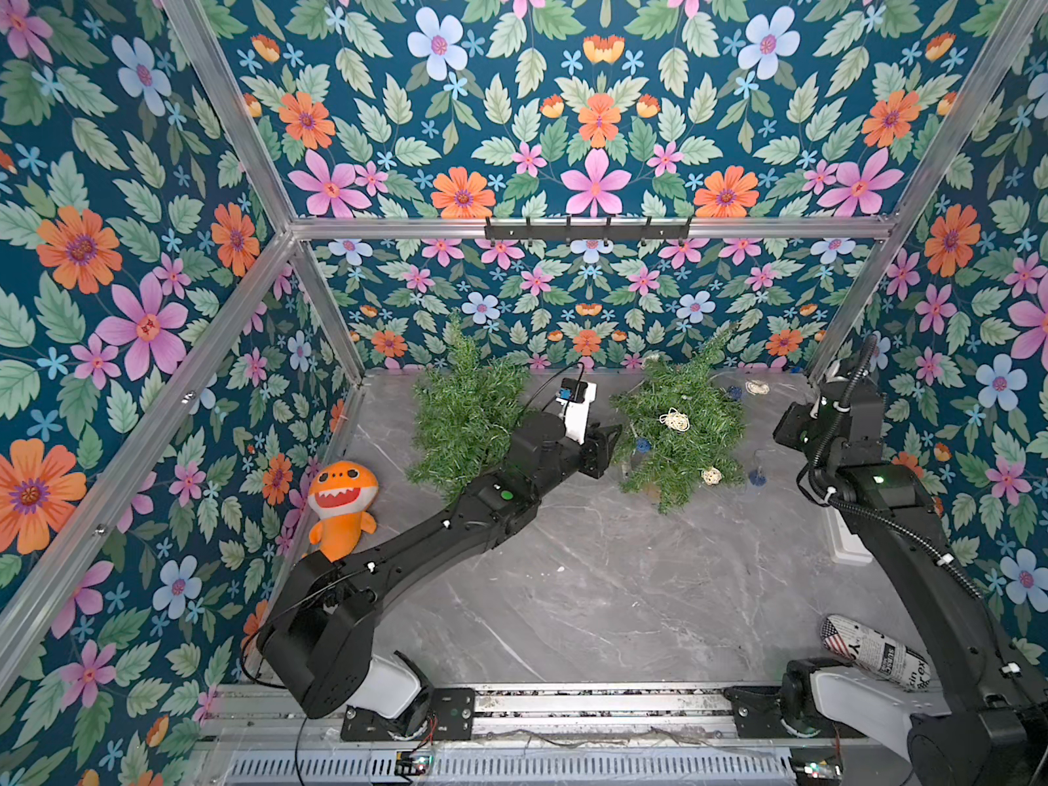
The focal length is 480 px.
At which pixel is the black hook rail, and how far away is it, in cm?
(568, 232), 92.9 cm
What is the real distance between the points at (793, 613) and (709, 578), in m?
0.15
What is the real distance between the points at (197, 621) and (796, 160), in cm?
126.9
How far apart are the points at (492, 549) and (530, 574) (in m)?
0.33
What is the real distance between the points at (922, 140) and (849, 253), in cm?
22.1
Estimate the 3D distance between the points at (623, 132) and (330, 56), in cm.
47.5
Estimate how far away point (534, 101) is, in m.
0.79
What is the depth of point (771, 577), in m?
0.90
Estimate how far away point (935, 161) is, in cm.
83.9
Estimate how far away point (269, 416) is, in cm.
92.6
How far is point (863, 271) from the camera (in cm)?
103.0
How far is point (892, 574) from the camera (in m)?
0.49
